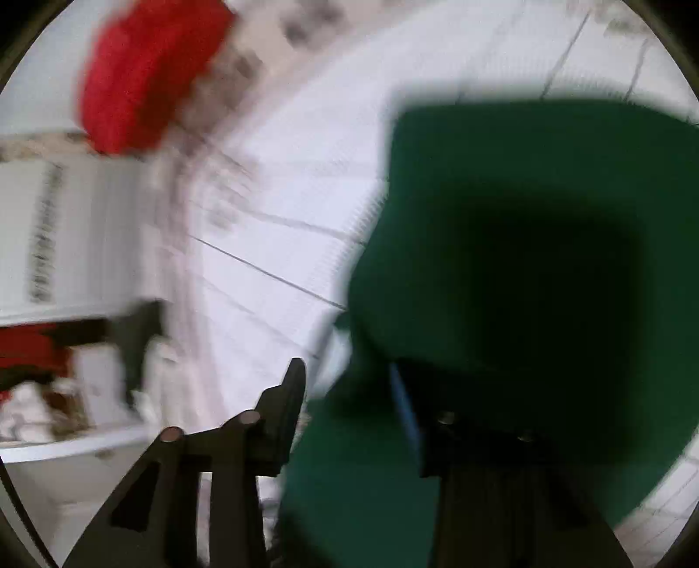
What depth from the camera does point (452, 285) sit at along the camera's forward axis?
9.2cm

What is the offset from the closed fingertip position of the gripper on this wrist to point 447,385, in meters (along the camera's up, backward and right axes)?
(0.003, 0.037, 0.036)

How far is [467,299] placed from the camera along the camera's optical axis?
0.089 m

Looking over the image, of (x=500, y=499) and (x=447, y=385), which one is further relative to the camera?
(x=447, y=385)

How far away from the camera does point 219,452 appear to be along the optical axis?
0.060m

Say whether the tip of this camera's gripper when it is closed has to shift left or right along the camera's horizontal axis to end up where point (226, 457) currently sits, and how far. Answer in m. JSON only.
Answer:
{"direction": "left", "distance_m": 0.035}

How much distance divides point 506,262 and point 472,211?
0.021 meters

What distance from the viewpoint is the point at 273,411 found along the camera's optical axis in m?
0.079

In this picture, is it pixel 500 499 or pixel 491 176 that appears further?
pixel 491 176

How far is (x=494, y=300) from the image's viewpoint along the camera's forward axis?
8.4 centimetres

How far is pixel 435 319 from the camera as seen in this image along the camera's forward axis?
0.098m

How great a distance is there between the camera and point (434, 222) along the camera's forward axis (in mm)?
94

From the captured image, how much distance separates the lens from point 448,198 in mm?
89

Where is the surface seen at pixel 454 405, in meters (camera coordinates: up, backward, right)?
(-0.041, -0.089, 0.040)

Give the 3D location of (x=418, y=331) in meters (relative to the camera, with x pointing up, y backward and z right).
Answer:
(-0.014, -0.103, 0.028)

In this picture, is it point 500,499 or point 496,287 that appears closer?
point 500,499

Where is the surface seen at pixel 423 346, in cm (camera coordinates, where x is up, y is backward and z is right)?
(-1.9, -10.2, 2.9)

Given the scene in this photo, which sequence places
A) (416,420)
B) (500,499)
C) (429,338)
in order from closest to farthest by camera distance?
(500,499)
(416,420)
(429,338)

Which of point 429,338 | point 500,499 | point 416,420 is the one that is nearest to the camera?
point 500,499

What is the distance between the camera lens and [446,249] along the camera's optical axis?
0.302 ft

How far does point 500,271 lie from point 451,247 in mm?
20

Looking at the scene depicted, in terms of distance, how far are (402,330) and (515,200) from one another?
0.220 ft

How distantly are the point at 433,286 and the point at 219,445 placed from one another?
9.0 cm

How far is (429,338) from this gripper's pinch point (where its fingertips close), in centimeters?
4.7

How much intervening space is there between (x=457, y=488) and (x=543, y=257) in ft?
0.244
